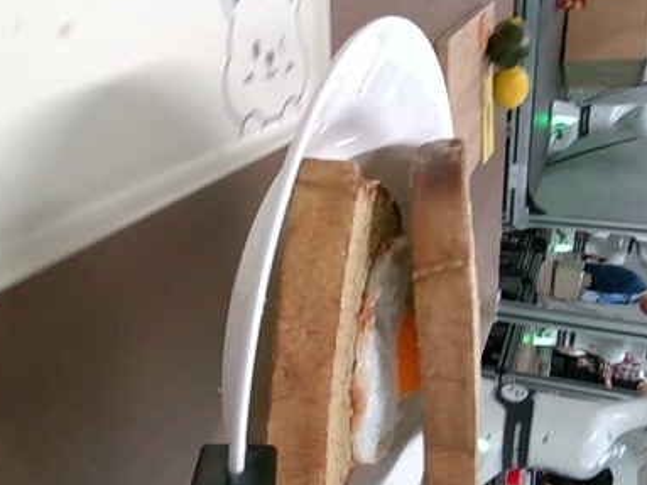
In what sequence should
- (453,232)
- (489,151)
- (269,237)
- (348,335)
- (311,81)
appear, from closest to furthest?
(269,237) → (348,335) → (453,232) → (311,81) → (489,151)

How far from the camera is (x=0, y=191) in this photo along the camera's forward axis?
0.224 meters

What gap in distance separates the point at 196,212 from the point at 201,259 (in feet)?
0.089

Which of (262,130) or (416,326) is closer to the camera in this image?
(416,326)

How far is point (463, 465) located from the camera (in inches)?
8.93

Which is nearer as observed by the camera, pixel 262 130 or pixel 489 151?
pixel 262 130

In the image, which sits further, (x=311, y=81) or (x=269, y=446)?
(x=311, y=81)

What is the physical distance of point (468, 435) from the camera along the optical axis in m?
0.224

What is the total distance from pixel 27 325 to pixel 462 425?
0.164m

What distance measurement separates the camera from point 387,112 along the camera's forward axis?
0.232 metres

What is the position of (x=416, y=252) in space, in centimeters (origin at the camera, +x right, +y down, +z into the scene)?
(3.0, 0.3, 21.5)

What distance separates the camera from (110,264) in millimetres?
286

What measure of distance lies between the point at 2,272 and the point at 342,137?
0.426ft

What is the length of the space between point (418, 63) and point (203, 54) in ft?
0.483

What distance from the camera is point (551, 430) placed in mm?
1175

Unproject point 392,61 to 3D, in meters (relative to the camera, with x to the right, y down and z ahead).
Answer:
(0.022, -0.058, 0.212)

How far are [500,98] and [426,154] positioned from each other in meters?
0.949

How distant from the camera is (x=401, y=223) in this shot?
232 millimetres

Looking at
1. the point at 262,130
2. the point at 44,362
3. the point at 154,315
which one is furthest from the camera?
the point at 262,130

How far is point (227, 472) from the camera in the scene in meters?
0.146

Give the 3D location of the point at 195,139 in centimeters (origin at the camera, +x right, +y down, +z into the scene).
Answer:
(-6.7, -5.3, 33.4)

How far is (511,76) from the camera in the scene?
107.0 centimetres

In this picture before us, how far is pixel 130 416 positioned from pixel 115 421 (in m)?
0.012
